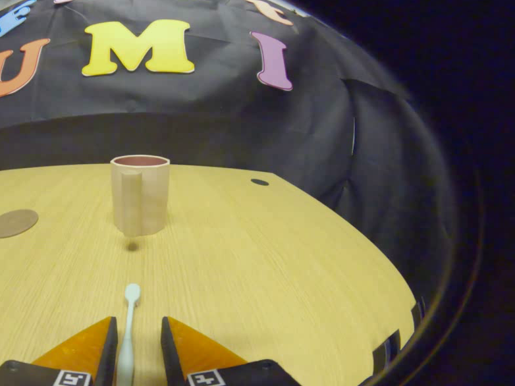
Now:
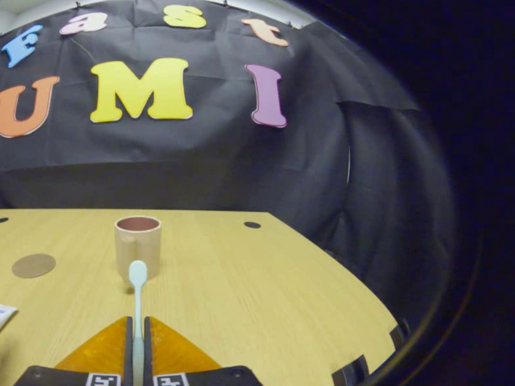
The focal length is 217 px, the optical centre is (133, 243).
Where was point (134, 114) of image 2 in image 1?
[130, 67]
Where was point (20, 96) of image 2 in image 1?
[7, 59]
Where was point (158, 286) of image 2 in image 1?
[167, 241]
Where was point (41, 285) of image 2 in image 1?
[20, 244]
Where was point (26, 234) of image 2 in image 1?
[8, 193]
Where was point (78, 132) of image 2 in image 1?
[68, 86]
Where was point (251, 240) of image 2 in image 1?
[263, 196]
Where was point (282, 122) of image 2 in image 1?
[288, 86]
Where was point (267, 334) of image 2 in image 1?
[304, 300]
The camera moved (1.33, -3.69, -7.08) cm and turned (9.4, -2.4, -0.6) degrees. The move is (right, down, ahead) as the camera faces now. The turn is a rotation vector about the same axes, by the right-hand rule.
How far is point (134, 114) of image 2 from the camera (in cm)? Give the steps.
Same point in image 1: (130, 67)
Lens distortion: too large to triangulate
Depth by eye ≈ 61.9 cm
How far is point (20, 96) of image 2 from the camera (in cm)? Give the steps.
Same point in image 1: (7, 59)
Lens distortion: too large to triangulate
Depth by eye ≈ 60.3 cm
